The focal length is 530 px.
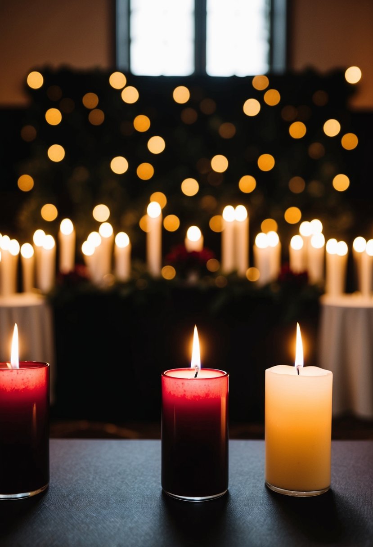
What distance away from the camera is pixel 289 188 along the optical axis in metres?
4.11

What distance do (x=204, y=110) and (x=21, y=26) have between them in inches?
68.6

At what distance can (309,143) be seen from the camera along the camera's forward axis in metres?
4.18

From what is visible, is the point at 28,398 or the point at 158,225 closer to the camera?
the point at 28,398

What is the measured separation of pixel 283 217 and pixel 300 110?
35.5 inches

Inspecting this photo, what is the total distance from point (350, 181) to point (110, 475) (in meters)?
4.01

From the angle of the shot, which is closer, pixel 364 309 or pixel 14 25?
pixel 364 309

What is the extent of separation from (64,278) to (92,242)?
0.99ft

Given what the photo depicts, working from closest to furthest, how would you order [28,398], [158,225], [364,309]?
[28,398] < [364,309] < [158,225]

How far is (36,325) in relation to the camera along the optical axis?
8.92ft

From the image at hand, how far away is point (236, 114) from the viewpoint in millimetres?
4215

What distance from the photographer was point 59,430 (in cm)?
268

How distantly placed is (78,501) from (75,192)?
3.74 metres

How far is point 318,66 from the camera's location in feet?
14.6

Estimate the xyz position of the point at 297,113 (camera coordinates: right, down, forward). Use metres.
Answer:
(0.88, -1.28, 4.20)

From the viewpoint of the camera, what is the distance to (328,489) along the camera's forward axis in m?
0.52

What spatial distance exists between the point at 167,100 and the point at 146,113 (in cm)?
20

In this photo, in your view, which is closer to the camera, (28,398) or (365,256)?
(28,398)

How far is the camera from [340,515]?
0.46m

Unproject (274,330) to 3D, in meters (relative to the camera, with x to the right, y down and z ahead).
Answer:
(0.46, 0.30, 2.78)

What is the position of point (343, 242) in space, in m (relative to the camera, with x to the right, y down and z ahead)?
(0.80, -0.16, 2.68)

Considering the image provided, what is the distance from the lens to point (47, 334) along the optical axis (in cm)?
279

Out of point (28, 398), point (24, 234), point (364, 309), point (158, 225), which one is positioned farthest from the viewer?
point (24, 234)
